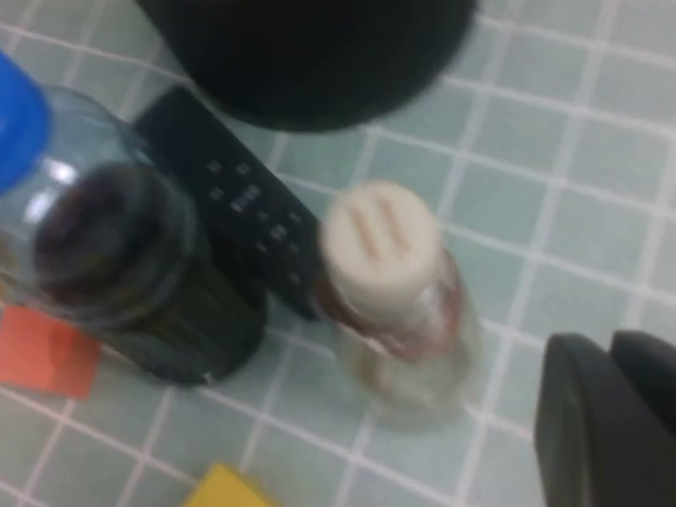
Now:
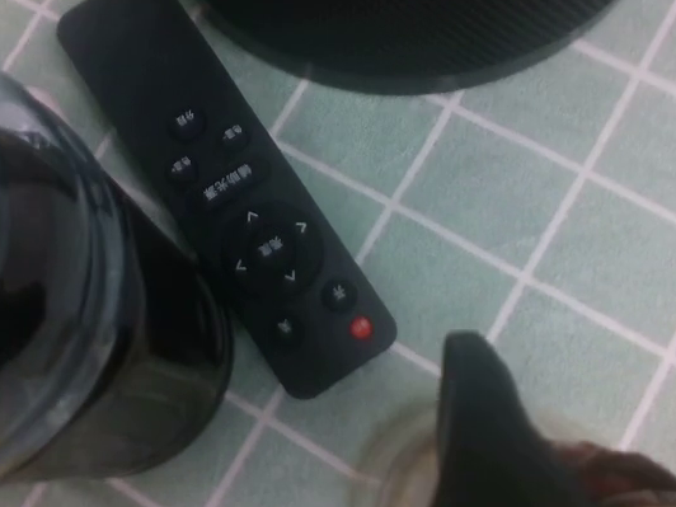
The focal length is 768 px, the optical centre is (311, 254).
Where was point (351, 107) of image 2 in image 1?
[314, 143]
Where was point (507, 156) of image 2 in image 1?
[416, 153]
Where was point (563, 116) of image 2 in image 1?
[447, 121]
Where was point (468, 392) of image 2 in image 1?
on the gripper
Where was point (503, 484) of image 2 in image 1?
on the gripper
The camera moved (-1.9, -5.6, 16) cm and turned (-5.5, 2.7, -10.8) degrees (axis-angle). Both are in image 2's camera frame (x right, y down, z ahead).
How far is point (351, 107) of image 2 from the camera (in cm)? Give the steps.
In image 1: (314, 143)
Lens distortion: small
With the camera's turn undone = (314, 143) rotated by (5.5, -2.7, 10.8) degrees = (306, 66)
Disparity in x = 306 - 351 = -45 px
Pixels from centre = 306 - 311 = -5 px
Depth = (focal length · move right - pixels from centre · move ahead) / disparity = (768 · (-1.9) - (-5) · 16) / (-45) = (-1459.2 - (-80)) / (-45) = -1379.2 / (-45) = 30.6 cm
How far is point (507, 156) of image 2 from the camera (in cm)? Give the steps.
In image 1: (416, 153)
Lens distortion: small
With the camera's turn undone = (416, 153) rotated by (5.5, -2.7, 10.8) degrees = (405, 97)
Disparity in x = 405 - 507 = -102 px
Pixels from centre = 405 - 311 = 94 px
Depth = (focal length · move right - pixels from centre · move ahead) / disparity = (768 · (-1.9) - 94 · 16) / (-102) = (-1459.2 - 1504) / (-102) = -2963.2 / (-102) = 29.1 cm
